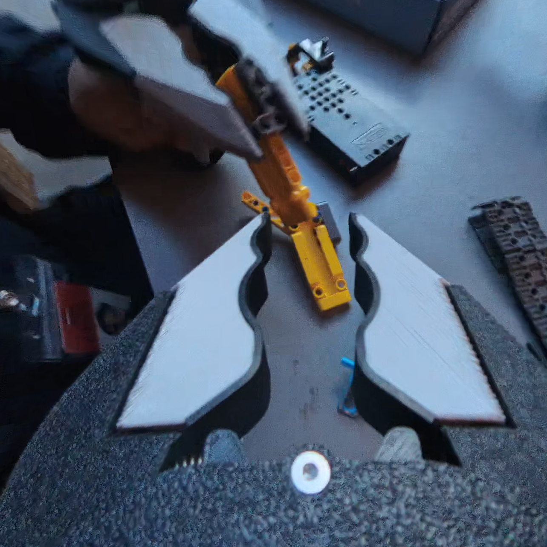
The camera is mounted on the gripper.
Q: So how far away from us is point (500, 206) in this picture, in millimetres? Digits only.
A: 231
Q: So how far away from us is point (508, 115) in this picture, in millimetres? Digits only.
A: 291
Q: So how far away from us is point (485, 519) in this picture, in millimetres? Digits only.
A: 46
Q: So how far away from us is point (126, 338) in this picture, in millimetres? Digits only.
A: 85
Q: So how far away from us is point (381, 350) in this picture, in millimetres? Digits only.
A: 75
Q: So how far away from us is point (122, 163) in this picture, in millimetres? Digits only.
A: 286
